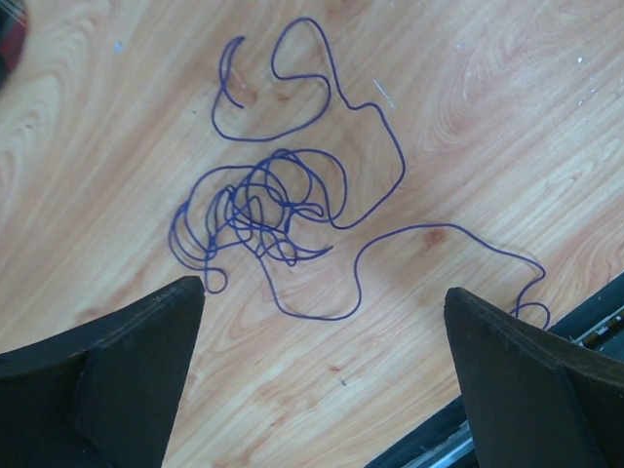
1. Estimate depth: the spot at (338, 304). Report lengths in centimetres. Roughly is fine. Spell it out.
Thirty-two centimetres.
2. What is the depth value of the spot at (212, 136)? Report lengths in centimetres. Roughly is fine. Spell it out.
Twenty-nine centimetres.
3. At what distance from the camera does the spot at (356, 246) appear? Report lengths in centimetres. Roughly is fine. Spell it out.
Thirty centimetres.
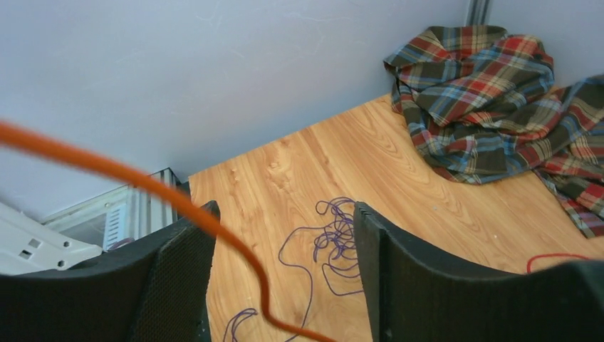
4. Estimate depth: the spot at (240, 323). Report lengths in centimetres. Roughly is fine. Spell it out.
Forty centimetres.
5. What is the depth value of the spot at (526, 223)? Report lengths in centimetres. Roughly is fine. Spell it out.
Forty-one centimetres.
6. At what distance from the camera does the spot at (429, 155) appear? Report lengths in centimetres. Roughly is fine. Spell it out.
Fifty centimetres.
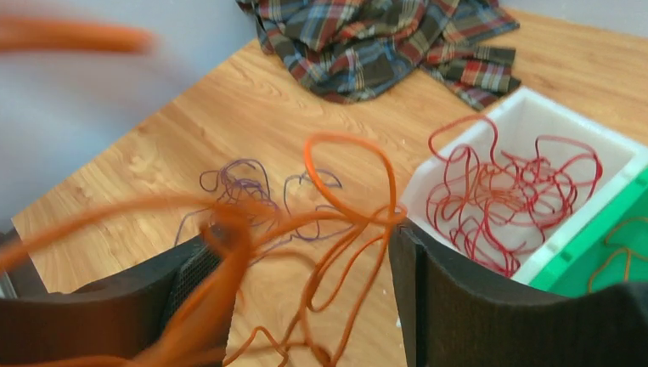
7. Estimate depth: the spot at (620, 98). Report lengths in centimetres. Roughly is fine. Spell it out.
Forty-one centimetres.
8. What is the depth value of the spot at (588, 358)? Report lengths in centimetres. Roughly is fine. Spell it out.
Four centimetres.
9. At what distance from the camera does the spot at (622, 301) appear? Report lengths in centimetres. Roughly is fine. Spell it out.
Three centimetres.
